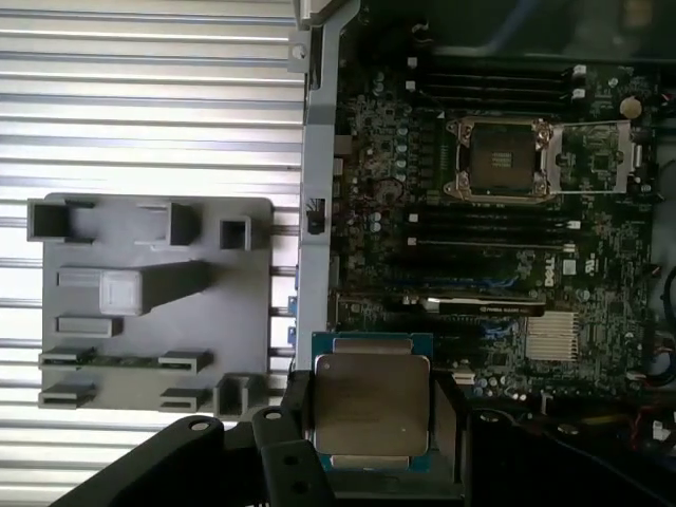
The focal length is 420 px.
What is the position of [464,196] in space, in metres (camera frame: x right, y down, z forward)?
(0.113, -0.055, 0.376)

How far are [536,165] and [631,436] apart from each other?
24.7 cm

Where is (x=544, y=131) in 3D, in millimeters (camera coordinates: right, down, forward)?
(184, -114, 372)

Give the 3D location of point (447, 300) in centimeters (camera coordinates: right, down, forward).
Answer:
(8.0, 3.1, 31.0)

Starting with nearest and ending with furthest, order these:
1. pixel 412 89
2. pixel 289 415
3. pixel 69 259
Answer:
pixel 289 415 < pixel 412 89 < pixel 69 259

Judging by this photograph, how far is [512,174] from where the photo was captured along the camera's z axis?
375 millimetres

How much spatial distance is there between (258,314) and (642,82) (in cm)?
41.3

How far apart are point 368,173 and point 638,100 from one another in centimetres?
25.2

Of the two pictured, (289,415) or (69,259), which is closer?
(289,415)

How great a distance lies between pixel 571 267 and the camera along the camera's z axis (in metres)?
0.381

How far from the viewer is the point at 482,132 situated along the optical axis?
14.73 inches

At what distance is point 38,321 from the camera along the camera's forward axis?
16.01 inches

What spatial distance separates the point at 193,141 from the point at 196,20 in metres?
0.115

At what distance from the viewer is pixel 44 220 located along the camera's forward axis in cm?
37.1

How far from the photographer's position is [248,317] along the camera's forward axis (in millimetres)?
399

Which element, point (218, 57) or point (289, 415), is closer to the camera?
point (289, 415)

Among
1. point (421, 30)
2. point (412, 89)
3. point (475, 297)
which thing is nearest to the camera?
point (475, 297)

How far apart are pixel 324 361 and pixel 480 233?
26.6 centimetres

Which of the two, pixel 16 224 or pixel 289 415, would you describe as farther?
pixel 16 224

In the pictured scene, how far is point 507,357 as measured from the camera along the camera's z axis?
1.255 ft

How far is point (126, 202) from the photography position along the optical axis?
0.395 meters

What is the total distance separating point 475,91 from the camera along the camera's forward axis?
0.373 m

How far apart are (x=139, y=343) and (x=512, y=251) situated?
0.362 metres
